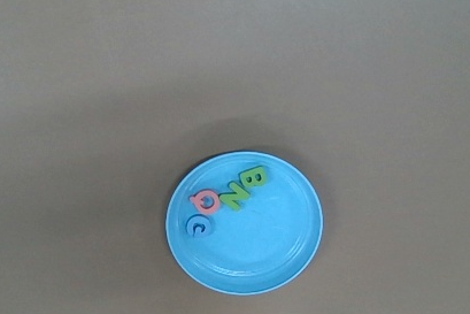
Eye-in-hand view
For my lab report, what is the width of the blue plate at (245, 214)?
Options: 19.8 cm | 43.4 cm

19.8 cm

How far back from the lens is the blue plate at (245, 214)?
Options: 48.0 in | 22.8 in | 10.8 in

22.8 in

